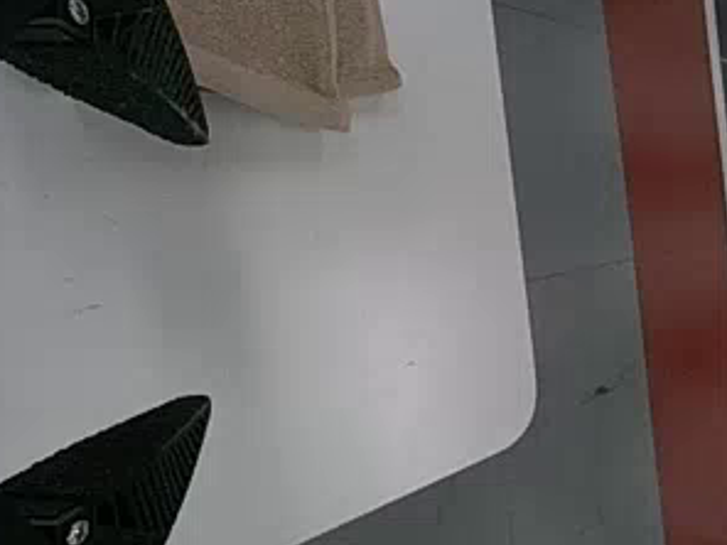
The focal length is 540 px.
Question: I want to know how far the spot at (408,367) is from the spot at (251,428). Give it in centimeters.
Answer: I'd say 10 cm.

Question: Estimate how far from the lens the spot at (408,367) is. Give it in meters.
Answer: About 0.32 m.

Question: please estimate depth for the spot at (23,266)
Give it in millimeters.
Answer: 223 mm, roughly.

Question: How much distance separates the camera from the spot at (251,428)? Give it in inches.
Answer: 11 in.

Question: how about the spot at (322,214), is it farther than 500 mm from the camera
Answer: no

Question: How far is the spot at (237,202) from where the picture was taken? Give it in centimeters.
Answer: Looks like 27 cm.

